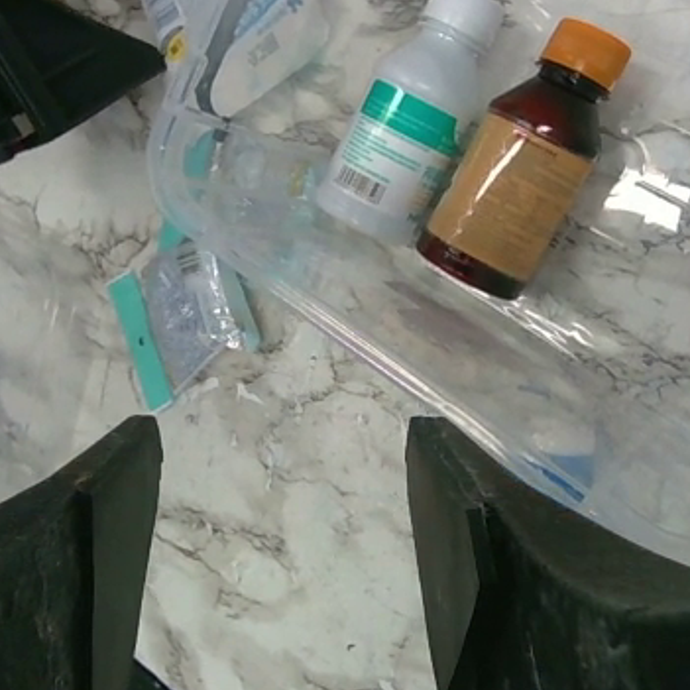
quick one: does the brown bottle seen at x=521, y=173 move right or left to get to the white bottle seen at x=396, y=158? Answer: left
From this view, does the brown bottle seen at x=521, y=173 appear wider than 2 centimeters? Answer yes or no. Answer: yes
